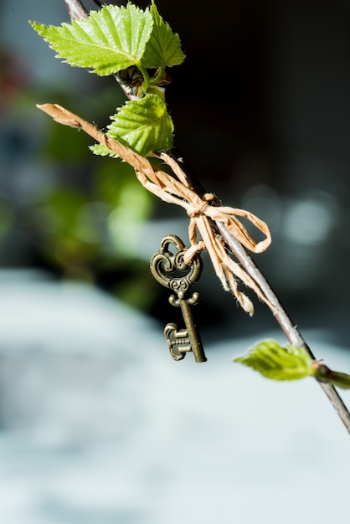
the green leaf at x=102, y=38 z distance from camera (cm) = 22.3
the key teeth at x=177, y=341 to the green leaf at x=102, y=38 straight line (cm) = 7.4
distance camera to the key teeth at x=177, y=341 (cm) = 23.9
the spot at pixel x=130, y=40 distance from the raffia twine at x=191, y=206 (cm) = 4.1
range to the raffia twine at x=191, y=206 (cm) = 21.6
true distance the spot at pixel x=142, y=166 to the vintage key at x=179, y=285 (cm) = 3.4
sensor-to-vintage key at x=179, y=285 distance (cm) = 23.6
